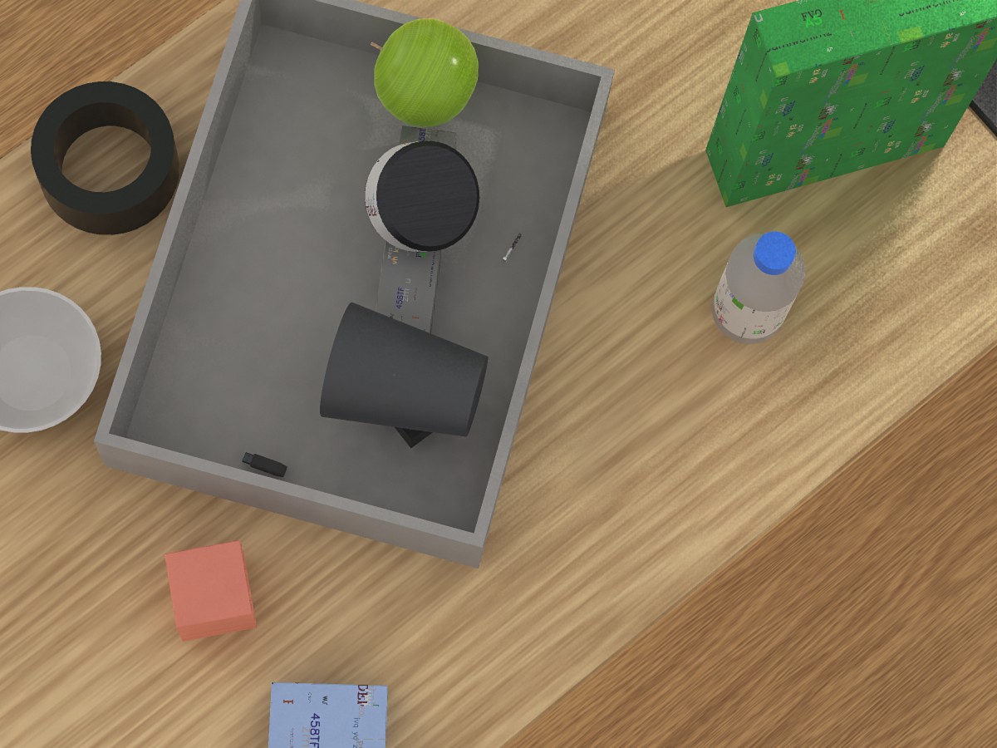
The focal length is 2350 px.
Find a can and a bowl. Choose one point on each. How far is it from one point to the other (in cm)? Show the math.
Can: pixel (422, 196), depth: about 179.7 cm
Bowl: pixel (44, 358), depth: about 183.7 cm
Gap in the image plane: about 32.2 cm
Depth gap = 183.7 - 179.7 = 4.0 cm
Total distance = sqrt(gap in the image plane^2 + depth gap^2) = sqrt(32.2^2 + 4.0^2) = 32.4 cm
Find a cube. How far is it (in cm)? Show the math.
Pixel: (210, 590)
Opposite edges: (202, 546), (218, 634)
Size in the image = sqrt((218 - 202)^2 + (634 - 546)^2) = 89 px
Real size: about 6.9 cm
Depth = focal length * real size / size in the image = 2350 * 6.9 / 89 = 182.2 cm
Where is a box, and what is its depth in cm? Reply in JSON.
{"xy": [846, 89], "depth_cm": 172.3}
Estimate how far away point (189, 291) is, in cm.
186.0
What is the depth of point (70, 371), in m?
1.83
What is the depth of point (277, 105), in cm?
190.8
